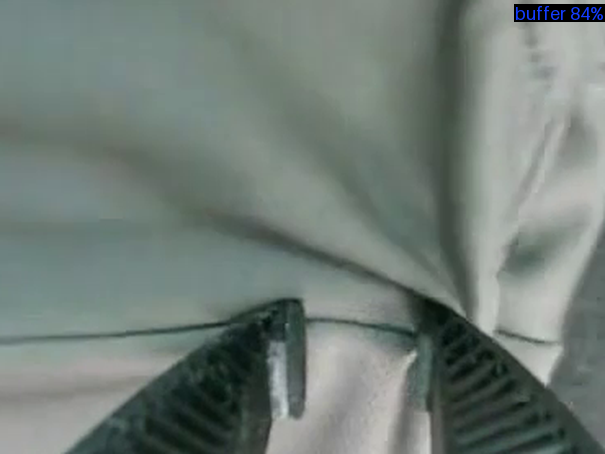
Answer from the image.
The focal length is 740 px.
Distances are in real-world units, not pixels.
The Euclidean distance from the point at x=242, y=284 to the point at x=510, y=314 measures 49 mm.
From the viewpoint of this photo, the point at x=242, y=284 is 136 mm away.
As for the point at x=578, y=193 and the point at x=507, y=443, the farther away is the point at x=578, y=193.
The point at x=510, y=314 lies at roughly 132 mm from the camera.
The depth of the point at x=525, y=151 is 126 mm.
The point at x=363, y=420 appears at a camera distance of 140 mm.
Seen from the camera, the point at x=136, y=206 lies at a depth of 138 mm.
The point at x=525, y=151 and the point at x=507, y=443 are 53 mm apart.
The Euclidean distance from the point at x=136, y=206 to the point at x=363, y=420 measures 58 mm.
